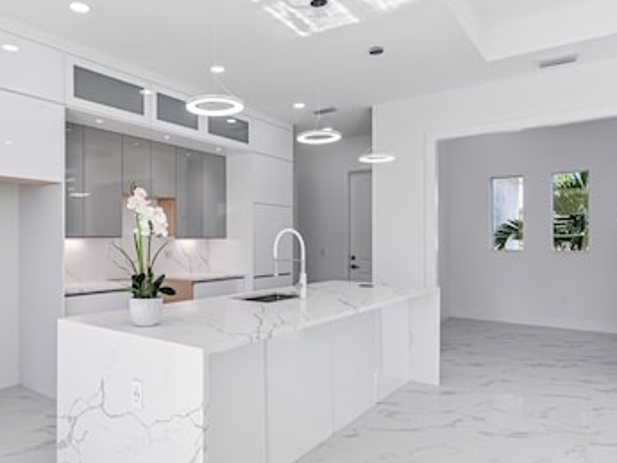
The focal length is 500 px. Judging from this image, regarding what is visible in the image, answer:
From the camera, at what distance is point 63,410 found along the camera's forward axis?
7.65ft

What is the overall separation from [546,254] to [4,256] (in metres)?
7.35

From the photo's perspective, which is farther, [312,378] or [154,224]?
[312,378]

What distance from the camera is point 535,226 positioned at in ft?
27.1

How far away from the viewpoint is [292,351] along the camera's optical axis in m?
2.96

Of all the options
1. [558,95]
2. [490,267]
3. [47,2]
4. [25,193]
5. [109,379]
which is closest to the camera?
[109,379]

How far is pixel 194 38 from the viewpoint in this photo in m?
3.86

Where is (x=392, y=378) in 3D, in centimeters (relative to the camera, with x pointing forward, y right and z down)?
(439, 67, 124)

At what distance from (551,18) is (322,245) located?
4.57m

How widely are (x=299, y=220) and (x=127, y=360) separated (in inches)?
256

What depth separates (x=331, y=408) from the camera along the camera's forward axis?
11.1ft

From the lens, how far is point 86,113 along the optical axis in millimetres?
3899

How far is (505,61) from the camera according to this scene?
15.7ft

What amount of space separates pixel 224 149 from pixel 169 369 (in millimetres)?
4118

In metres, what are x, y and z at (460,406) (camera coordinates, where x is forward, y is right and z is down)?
(4.09, 1.12, 1.35)

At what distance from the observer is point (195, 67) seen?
4.45 m

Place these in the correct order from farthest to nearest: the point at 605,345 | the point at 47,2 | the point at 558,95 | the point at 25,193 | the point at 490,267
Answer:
the point at 490,267
the point at 605,345
the point at 558,95
the point at 25,193
the point at 47,2

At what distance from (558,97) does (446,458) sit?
143 inches

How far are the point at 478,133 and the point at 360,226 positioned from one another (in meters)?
2.70

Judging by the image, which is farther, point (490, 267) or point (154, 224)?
point (490, 267)

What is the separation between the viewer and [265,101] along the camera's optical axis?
5.62 meters

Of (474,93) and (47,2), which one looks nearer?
(47,2)

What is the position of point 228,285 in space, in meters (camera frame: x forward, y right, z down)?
(5.68, -0.95, 0.62)
